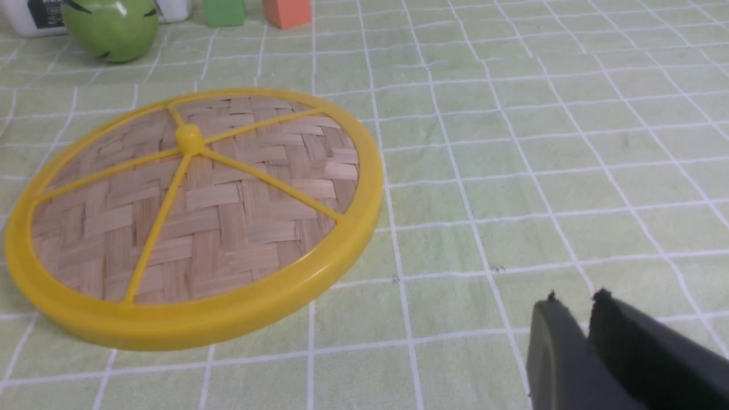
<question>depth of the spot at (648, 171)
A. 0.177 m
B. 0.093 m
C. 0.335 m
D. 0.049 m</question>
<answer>C. 0.335 m</answer>
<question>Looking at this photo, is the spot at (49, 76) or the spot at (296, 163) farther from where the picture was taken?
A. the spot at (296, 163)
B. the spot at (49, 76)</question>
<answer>B. the spot at (49, 76)</answer>
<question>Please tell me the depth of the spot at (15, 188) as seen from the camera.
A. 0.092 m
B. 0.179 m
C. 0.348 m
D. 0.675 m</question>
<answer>C. 0.348 m</answer>
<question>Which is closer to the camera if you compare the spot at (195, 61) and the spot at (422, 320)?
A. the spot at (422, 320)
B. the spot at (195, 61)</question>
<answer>A. the spot at (422, 320)</answer>
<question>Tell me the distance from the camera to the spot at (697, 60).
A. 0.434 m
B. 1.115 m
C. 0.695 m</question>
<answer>A. 0.434 m</answer>
